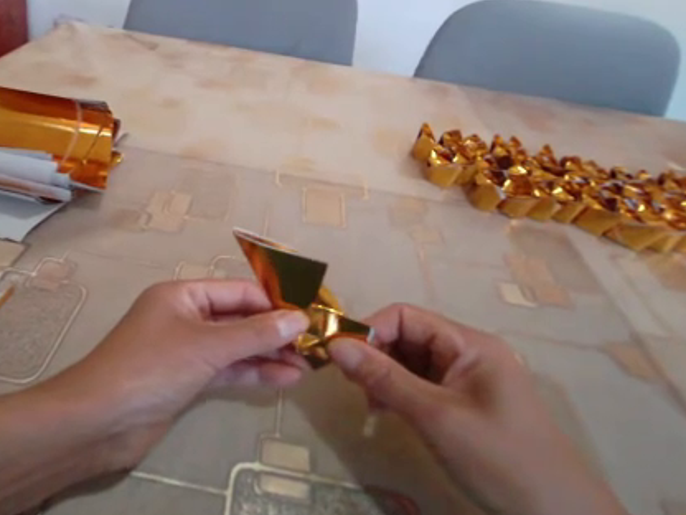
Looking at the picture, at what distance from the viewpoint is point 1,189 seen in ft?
1.112

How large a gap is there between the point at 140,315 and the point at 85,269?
0.123m

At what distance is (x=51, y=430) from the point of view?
207 mm

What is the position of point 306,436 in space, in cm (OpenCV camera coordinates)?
(-2.4, 11.6, 32.5)

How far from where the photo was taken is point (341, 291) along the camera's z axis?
0.407m

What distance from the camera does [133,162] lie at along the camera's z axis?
442 mm

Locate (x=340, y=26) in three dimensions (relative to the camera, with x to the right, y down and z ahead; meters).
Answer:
(0.012, -0.520, 0.828)

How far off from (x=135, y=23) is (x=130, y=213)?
58.2 centimetres

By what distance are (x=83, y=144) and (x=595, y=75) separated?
2.693ft

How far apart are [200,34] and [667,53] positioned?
0.750 meters

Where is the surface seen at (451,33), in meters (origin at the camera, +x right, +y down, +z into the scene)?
(0.192, -0.485, 0.829)

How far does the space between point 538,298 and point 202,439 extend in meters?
0.284

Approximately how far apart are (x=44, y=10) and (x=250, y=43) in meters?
1.282

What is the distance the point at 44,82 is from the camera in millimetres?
508

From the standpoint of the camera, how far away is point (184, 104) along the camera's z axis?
0.556m

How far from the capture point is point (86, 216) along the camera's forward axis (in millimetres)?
380

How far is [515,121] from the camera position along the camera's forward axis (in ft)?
2.455

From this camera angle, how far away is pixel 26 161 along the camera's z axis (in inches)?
13.03
